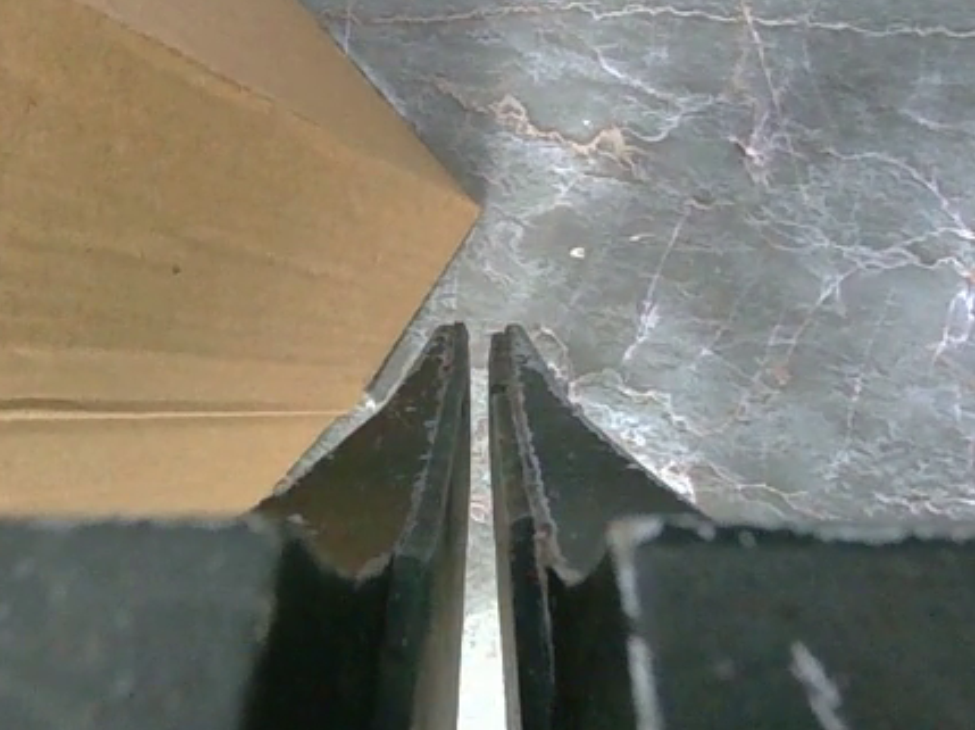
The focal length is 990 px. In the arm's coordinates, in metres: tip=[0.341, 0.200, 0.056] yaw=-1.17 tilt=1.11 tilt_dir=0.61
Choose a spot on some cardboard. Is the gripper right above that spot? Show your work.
Cardboard: at (1, 224)
Where the gripper would land: (573, 359)
Offset right in the picture: about -0.026 m
Offset up in the picture: about 0.009 m
Picture right, in the arm's axes = (cos(yaw), sin(yaw)) = (cos(-1.17), sin(-1.17)) = (0.390, -0.921)
Picture up, in the arm's axes = (-sin(yaw), cos(yaw)) = (0.921, 0.390)
Move = offset right * picture right + offset up * picture up = -0.026 * (0.390, -0.921) + 0.009 * (0.921, 0.390) = (-0.002, 0.027) m
New position = tip + move = (0.341, 0.200) + (-0.002, 0.027) = (0.339, 0.227) m
Length of the move = sqrt((-0.002)^2 + 0.027^2) = 0.027 m
Lined up (within 0.02 m)? 0.027 >= 0.02, so no
